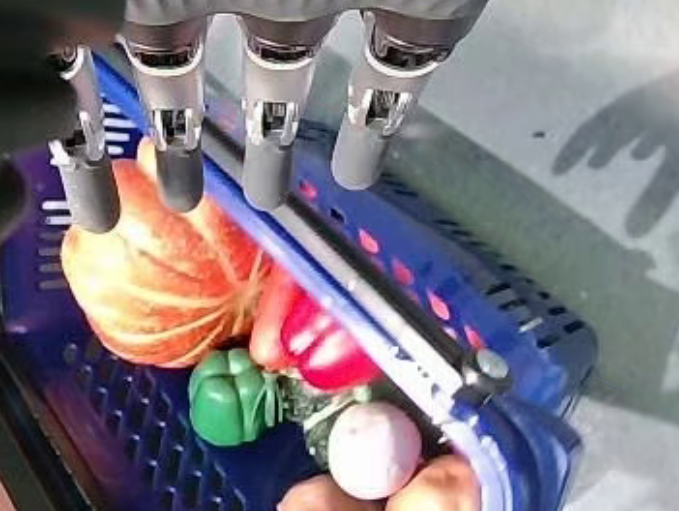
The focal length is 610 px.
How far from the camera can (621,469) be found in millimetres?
576

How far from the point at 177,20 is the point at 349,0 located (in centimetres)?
2.8

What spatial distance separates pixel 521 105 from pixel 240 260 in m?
0.296

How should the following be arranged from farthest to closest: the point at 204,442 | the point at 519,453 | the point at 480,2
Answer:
the point at 204,442, the point at 519,453, the point at 480,2

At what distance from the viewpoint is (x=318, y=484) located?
457 mm

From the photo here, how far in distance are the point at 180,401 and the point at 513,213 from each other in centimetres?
34.3

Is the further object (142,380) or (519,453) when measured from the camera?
(142,380)

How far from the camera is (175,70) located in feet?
0.419

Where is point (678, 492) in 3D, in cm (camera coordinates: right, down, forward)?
(27.7, 20.0, 55.6)

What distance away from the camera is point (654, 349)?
1.823 ft

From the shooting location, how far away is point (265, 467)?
1.662 feet

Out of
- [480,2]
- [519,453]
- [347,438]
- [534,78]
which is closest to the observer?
[480,2]

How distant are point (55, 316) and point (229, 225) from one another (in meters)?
0.211

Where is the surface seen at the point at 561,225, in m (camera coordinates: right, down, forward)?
(0.184, -0.022, 0.586)

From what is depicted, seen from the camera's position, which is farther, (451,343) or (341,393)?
(341,393)

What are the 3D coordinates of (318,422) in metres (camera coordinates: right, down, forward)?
(-0.017, 0.136, 0.494)

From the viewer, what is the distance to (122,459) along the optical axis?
446mm

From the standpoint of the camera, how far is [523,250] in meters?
0.604

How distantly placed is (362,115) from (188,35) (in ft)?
0.200

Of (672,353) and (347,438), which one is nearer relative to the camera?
(347,438)

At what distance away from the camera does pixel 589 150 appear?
1.869ft

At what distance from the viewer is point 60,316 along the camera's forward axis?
51.7cm

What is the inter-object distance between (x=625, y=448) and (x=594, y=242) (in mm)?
178
